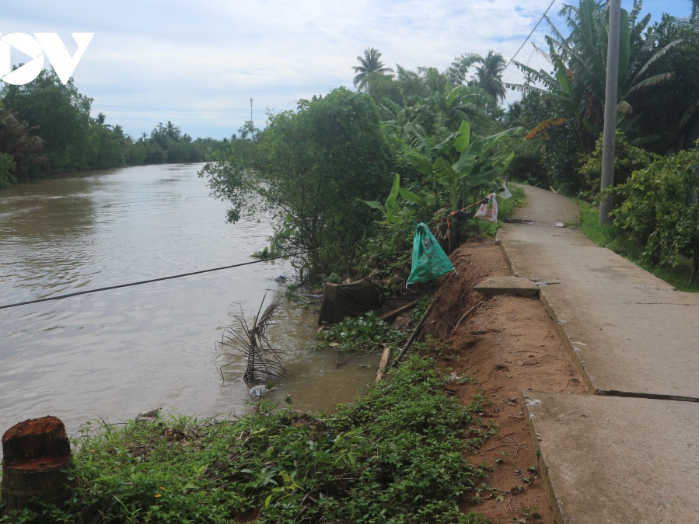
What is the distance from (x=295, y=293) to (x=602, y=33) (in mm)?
11730

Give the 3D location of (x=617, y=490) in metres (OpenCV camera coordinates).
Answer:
(1.12, 0.95, 2.52)

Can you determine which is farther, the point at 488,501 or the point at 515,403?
the point at 515,403

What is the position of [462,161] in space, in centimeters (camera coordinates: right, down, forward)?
(182, -162, 984)

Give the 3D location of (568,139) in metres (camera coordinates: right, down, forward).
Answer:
(7.18, -4.01, 19.84)

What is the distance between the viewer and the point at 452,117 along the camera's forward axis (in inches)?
978

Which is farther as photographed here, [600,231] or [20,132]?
[20,132]

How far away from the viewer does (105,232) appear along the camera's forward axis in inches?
871

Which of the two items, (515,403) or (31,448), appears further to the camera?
(515,403)

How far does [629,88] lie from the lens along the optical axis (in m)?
17.3

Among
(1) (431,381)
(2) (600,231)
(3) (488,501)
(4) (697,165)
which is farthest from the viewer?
(2) (600,231)

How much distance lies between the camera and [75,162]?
219ft

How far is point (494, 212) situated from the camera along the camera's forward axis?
10622 mm

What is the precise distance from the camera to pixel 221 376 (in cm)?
823

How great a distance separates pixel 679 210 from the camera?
8.23m

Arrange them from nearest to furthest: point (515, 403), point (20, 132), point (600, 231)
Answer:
point (515, 403), point (600, 231), point (20, 132)

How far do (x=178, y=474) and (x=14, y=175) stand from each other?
5064cm

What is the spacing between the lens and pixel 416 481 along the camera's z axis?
316cm

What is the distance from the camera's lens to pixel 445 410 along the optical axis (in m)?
3.98

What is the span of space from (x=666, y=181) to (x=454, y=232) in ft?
10.7

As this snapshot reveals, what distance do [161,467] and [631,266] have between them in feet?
19.1

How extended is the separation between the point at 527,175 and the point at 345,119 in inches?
602

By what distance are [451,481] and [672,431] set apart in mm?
1131
